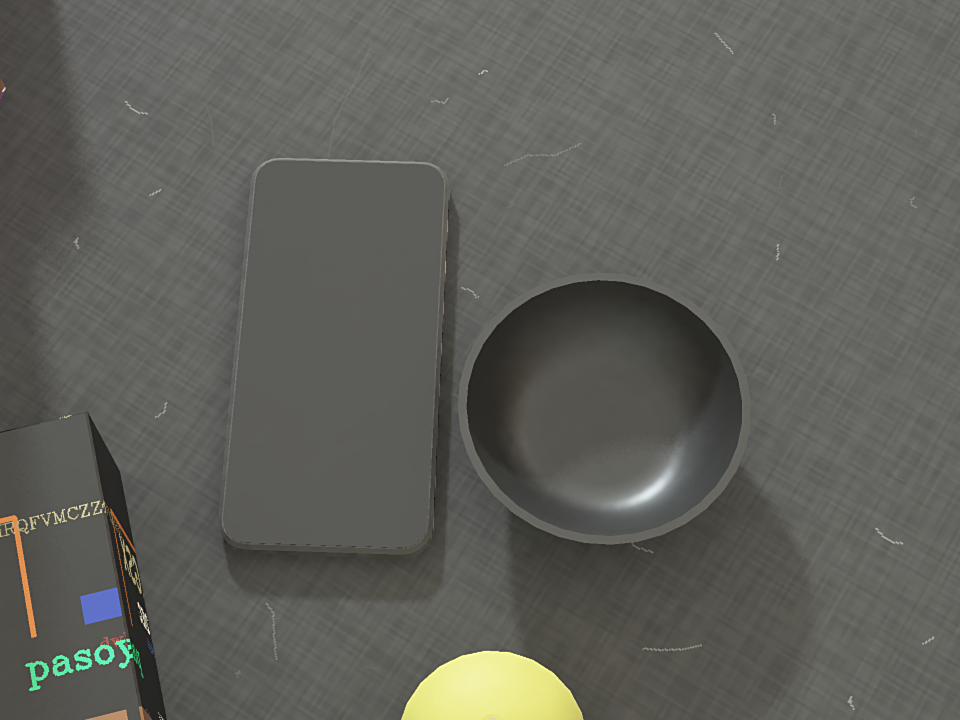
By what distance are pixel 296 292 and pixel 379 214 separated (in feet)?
0.145

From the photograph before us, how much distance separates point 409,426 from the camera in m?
0.661

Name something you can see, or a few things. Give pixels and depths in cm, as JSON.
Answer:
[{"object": "bowl", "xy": [604, 408], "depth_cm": 66.8}]

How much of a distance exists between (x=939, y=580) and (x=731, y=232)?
15.2 cm

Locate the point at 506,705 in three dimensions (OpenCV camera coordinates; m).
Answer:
(0.008, 0.107, 0.573)

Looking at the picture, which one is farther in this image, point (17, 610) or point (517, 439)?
point (517, 439)

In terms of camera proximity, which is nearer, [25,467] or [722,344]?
[25,467]

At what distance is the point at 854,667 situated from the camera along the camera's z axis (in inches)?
24.94

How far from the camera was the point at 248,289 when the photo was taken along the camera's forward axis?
683 millimetres

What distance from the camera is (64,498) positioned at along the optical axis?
0.597m

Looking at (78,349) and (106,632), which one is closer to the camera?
(106,632)

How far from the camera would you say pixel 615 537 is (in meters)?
0.621

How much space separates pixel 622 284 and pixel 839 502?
0.109m

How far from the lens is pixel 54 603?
0.583m

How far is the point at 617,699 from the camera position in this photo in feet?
2.065

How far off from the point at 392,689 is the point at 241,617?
5.9cm

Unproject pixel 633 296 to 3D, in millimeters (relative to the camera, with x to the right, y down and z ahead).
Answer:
(55, -23, 663)

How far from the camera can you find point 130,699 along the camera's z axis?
570 millimetres
